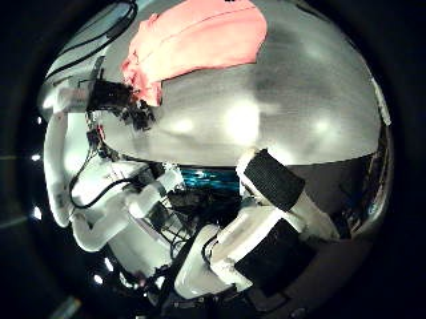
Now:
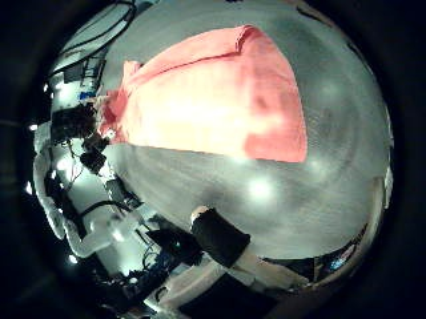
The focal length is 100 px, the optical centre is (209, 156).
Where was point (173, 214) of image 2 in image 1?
[198, 145]
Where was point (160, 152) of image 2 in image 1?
[180, 77]
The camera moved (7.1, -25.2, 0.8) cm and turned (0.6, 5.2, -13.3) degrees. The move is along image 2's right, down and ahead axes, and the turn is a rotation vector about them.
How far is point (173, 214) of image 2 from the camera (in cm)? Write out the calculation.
Same point in image 1: (198, 145)
Lens distortion: too large to triangulate
Estimated depth: about 31.7 cm
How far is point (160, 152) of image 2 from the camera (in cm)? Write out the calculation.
Same point in image 1: (180, 77)
Lens distortion: too large to triangulate
Estimated depth: about 24.3 cm
